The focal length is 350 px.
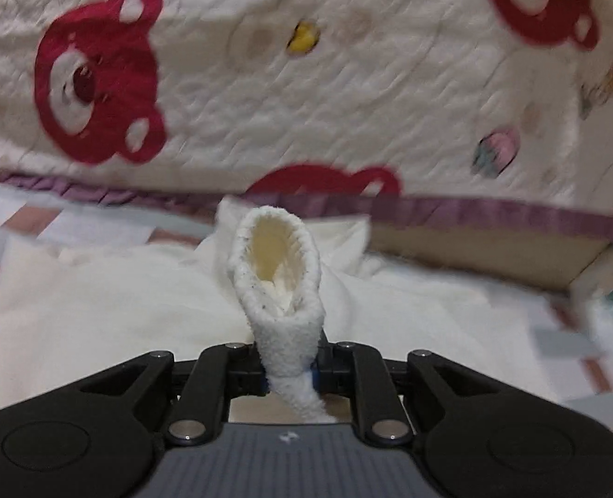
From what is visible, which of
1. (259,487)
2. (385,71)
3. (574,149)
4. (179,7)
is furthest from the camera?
(574,149)

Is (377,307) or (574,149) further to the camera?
(574,149)

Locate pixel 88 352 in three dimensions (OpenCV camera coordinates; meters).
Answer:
(-0.160, 0.077, 0.212)

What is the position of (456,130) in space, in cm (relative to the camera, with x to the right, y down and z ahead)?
(19.9, -15.5, 41.0)

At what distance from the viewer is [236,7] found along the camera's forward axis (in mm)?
313

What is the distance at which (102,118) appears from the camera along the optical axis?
36.3 cm

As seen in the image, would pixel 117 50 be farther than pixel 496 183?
No

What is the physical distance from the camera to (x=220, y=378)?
0.082 metres

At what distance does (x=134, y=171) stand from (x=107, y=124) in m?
0.073

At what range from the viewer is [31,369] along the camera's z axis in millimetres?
181

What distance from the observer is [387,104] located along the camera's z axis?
0.390 meters

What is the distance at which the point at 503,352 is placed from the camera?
30.1cm

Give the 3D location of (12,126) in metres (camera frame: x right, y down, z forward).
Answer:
(-0.425, -0.181, 0.348)

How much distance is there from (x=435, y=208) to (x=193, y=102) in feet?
1.144

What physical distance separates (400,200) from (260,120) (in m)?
0.213

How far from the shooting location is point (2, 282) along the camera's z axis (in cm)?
20.9

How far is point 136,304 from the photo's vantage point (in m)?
0.265

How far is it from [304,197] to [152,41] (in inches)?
10.88

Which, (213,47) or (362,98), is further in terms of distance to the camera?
(362,98)

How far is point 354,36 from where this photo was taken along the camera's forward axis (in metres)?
0.344

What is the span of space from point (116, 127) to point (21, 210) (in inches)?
7.13

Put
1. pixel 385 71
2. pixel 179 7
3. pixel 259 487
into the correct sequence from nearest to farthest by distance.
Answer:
pixel 259 487 → pixel 179 7 → pixel 385 71

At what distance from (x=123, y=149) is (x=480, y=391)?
0.449 m
